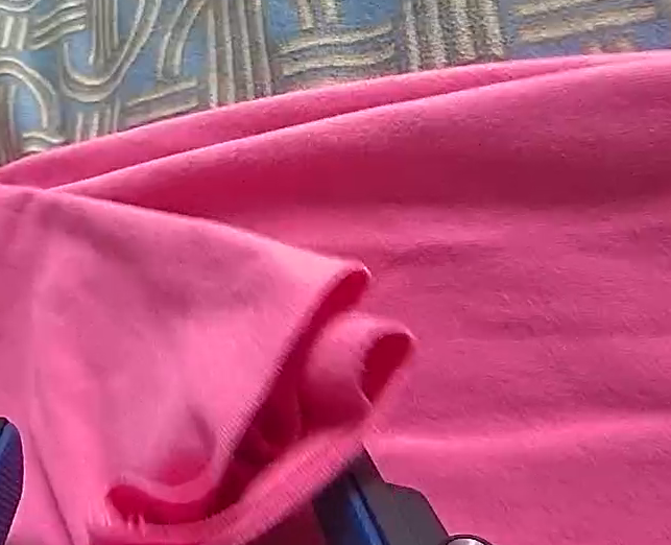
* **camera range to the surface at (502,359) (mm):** 126
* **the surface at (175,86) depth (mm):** 189
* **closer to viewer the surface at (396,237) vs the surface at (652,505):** surface at (652,505)
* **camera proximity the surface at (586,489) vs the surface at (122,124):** surface at (586,489)
